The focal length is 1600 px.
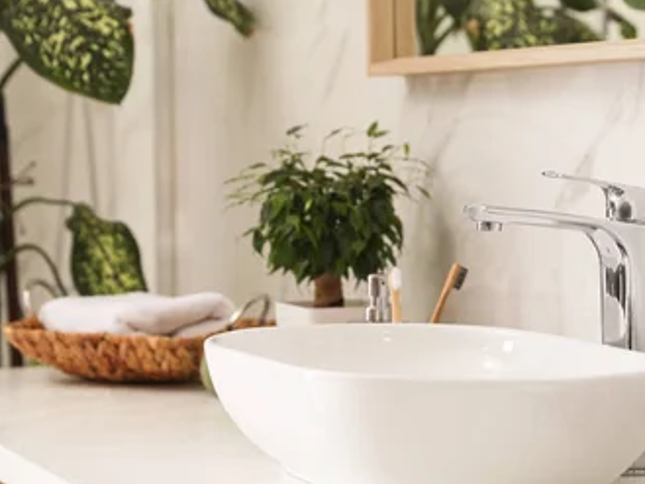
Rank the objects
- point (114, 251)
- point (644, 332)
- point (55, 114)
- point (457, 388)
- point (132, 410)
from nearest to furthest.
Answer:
point (457, 388)
point (644, 332)
point (132, 410)
point (114, 251)
point (55, 114)

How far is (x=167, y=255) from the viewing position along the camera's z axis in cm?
268

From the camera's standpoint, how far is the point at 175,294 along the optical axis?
268cm

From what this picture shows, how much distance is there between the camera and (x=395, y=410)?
1122mm

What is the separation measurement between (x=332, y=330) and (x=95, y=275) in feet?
3.01

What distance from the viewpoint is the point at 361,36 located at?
2057 millimetres

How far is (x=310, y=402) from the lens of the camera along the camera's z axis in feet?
3.86

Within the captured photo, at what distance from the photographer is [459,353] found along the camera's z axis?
4.94ft

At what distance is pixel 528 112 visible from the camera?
5.61 feet

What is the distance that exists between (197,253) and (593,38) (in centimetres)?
112

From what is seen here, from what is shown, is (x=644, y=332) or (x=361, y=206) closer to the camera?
(x=644, y=332)

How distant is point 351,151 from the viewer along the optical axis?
6.82 feet

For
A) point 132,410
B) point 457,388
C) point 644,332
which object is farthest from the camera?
point 132,410

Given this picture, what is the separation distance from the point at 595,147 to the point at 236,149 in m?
0.93

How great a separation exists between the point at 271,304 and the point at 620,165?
2.84 ft

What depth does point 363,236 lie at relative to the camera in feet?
5.86

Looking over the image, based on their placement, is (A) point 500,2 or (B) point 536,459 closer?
(B) point 536,459

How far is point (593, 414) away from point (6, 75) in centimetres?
154

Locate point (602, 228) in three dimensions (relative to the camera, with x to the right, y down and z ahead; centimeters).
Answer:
(25, -1, 140)

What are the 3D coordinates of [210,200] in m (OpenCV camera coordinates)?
(-0.18, -0.07, 2.54)

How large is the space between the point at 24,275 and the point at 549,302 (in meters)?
1.46

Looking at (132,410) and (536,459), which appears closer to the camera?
(536,459)

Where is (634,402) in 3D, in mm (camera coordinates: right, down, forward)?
(225, 116, 1148)
